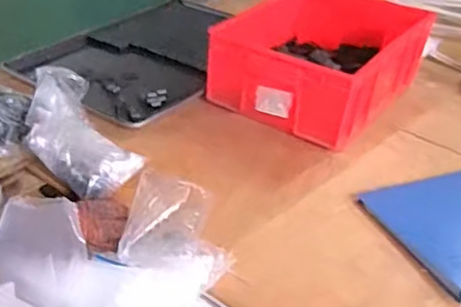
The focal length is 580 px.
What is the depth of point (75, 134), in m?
0.919
